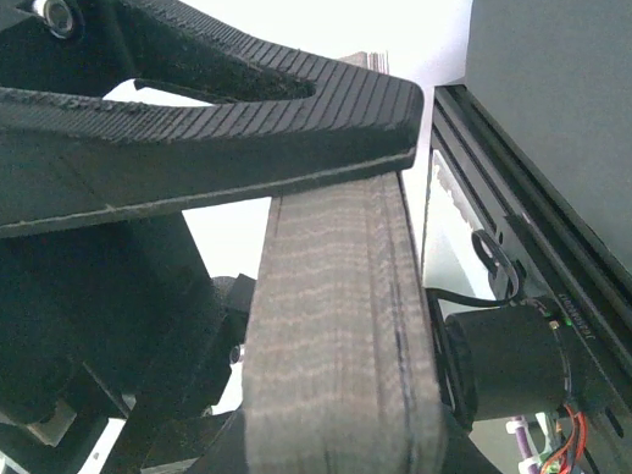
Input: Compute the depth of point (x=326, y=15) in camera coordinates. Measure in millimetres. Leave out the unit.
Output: 454
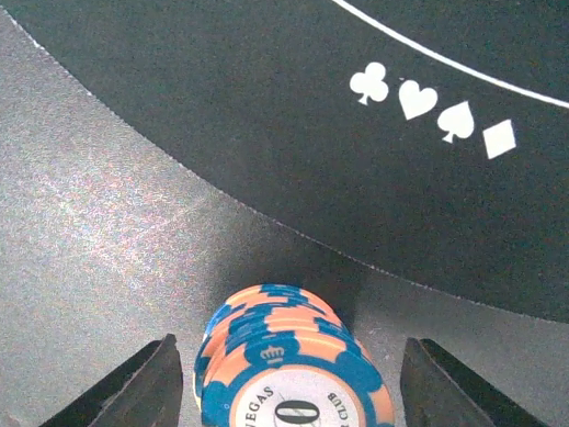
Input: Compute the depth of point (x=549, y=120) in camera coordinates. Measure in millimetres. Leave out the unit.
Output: 98
